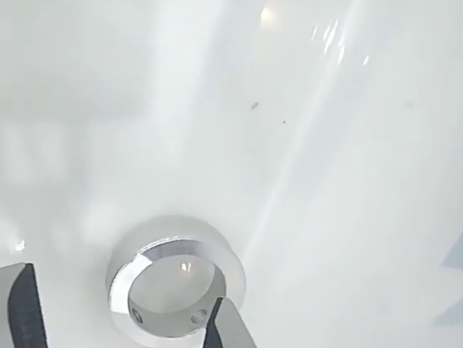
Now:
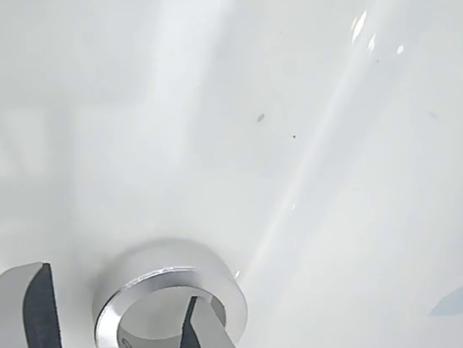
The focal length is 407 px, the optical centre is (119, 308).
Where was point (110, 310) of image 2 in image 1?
[121, 278]
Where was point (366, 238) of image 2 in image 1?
[354, 222]
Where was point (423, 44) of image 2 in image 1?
[395, 44]
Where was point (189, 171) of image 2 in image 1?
[190, 155]
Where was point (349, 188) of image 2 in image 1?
[335, 174]
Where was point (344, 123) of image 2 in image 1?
[328, 114]
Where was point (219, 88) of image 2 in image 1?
[215, 82]
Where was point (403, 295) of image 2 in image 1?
[392, 278]
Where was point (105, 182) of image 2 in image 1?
[117, 165]
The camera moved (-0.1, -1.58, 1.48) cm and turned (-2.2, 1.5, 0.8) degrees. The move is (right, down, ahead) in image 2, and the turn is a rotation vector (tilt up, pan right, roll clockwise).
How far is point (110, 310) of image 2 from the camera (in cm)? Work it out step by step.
In image 1: (121, 278)
Lens distortion: small
With the camera's turn undone = (121, 278) rotated by (2.2, -1.5, -0.8) degrees = (110, 262)
Disparity in y = 262 − 310 = -48 px
Pixels from centre = 262 − 308 = -46 px
Depth = (focal length × move down − pixels from centre × move ahead) / disparity = (407 × (-1.58) − (-46) × 1.48) / (-48) = (-643.06 − (-68.08)) / (-48) = -574.98 / (-48) = 12.0 cm
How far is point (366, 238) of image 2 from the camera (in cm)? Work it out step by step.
In image 1: (354, 222)
Lens distortion: too large to triangulate
Depth by eye ≈ 13.8 cm
